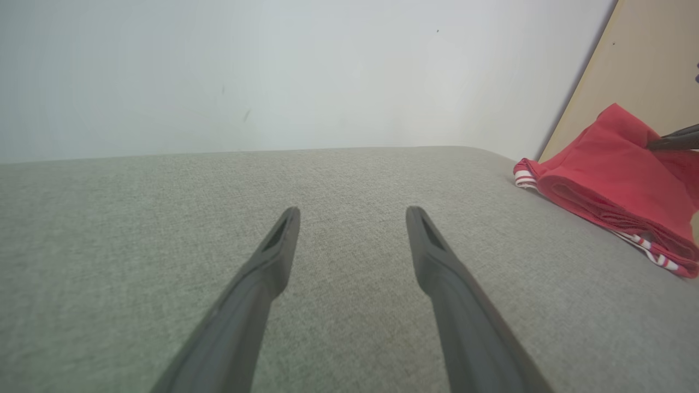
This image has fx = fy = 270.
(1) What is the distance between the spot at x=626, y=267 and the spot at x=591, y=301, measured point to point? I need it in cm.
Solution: Roughly 9.2 centimeters.
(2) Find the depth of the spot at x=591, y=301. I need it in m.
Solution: Roughly 0.160 meters.
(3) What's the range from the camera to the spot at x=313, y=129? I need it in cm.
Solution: Roughly 50.0 centimeters.
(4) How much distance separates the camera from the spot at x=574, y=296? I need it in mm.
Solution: Roughly 161 millimeters.
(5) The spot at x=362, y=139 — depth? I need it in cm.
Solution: Roughly 58.1 centimeters.
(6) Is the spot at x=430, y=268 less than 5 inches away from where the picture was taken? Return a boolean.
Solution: True
